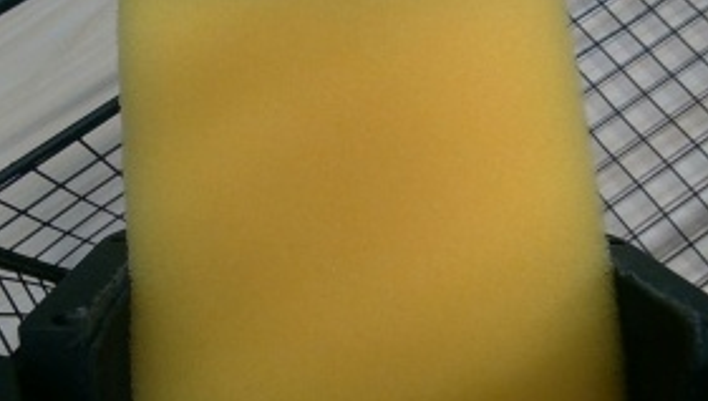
Say the depth of the sponge at 361,245. Use cm. Number only. -> 7.2
How far from the camera would you say the surface at 308,377 is in cm? Number only. -> 6.9
depth of the surface at 69,61
Use cm. Number only. -> 22.0
How far would I have to move to get from the surface at 452,286 to the sponge at 361,245 in a straight line in cm? Number only. -> 1.3
Between the surface at 69,61 and the surface at 593,377, what's the distance in cm? Number only. -> 22.5
I'd like to know the distance between the surface at 386,243 and the surface at 308,377. Use cm. Number only. -> 2.0
